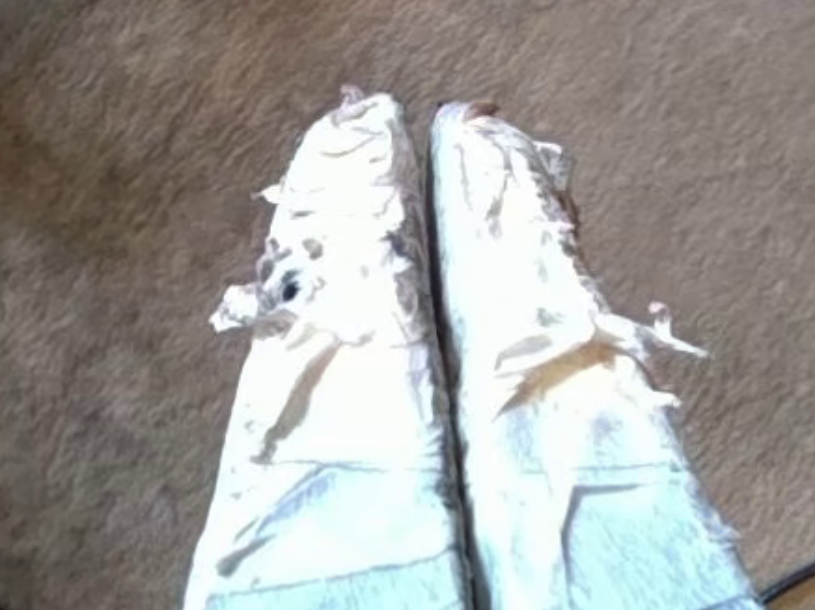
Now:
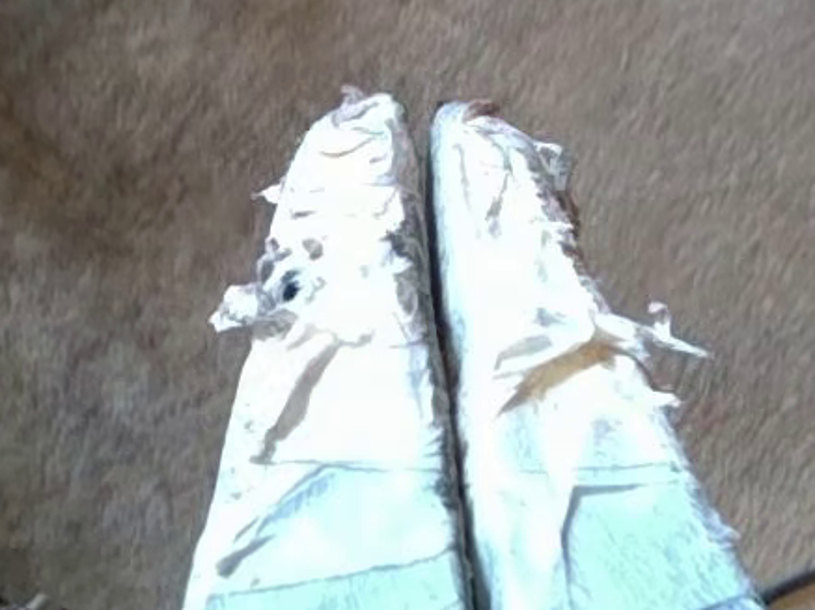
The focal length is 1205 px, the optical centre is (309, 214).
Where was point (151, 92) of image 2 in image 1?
[142, 90]
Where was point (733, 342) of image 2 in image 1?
[745, 327]
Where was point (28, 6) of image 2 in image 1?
[12, 6]
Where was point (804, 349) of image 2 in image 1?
out of view
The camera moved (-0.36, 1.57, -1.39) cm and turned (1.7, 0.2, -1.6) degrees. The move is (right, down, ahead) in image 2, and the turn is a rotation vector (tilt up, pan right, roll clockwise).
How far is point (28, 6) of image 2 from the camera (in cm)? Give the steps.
Match in image 1: (12, 6)
Lens distortion: small
Without the rotation = (12, 6) rotated by (-1.7, -0.2, 1.6) degrees = (14, 34)
Shift in y = 34 - 6 = 28 px
Pixels from centre = 34 - 214 = -180 px
Depth = (focal length × move down - pixels from centre × move ahead) / shift = (1205 × 1.57 - (-180) × (-1.39)) / 28 = (1891.85 - 250.2) / 28 = 1641.65 / 28 = 58.6 cm
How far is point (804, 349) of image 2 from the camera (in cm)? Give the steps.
Match in image 1: out of view, so can't triangulate
Estimated depth ≈ 59.4 cm
